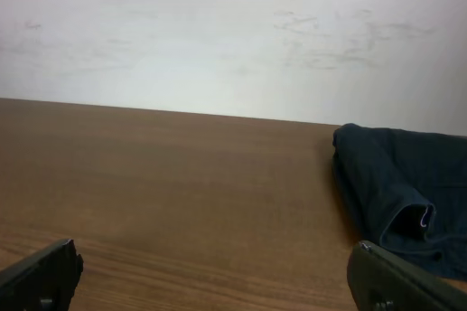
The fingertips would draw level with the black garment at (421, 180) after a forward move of 23.8 centimetres.
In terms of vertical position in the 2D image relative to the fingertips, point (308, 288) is further down.
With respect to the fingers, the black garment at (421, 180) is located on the right.
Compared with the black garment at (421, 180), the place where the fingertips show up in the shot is lower.
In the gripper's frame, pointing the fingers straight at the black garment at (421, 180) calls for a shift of 25.4 centimetres to the right and 11.3 centimetres down.
